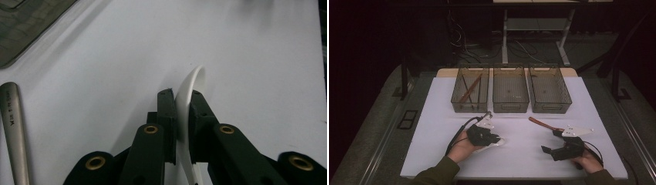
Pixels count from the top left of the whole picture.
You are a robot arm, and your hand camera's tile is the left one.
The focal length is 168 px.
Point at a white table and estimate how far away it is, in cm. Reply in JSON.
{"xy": [247, 46], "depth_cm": 17.9}
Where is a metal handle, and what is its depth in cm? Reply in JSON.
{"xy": [12, 127], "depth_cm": 11.7}
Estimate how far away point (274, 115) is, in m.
0.146
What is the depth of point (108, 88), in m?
0.141
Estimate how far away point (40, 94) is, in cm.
13.2
